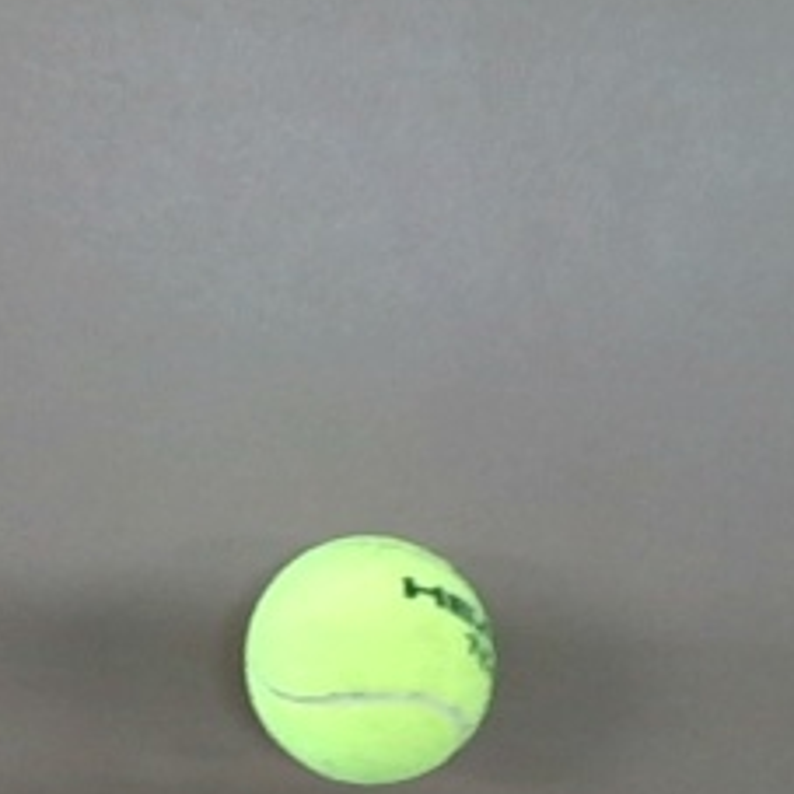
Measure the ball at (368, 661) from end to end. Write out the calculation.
Actual span ~ 6.5 cm
Opposite edges: (243, 661), (494, 661)
Span in the image = 494 - 243 = 251 px
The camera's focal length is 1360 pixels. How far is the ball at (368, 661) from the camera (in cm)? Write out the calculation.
Depth = focal length * actual span / span in the image = 1360 * 6.5 / 251 = 35.2 cm
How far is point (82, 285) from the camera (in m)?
0.397
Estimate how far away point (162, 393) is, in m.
0.397
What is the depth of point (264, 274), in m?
0.393
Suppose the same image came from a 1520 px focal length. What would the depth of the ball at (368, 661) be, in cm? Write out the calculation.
Depth = focal length * actual span / span in the image = 1520 * 6.5 / 251 = 39.4 cm
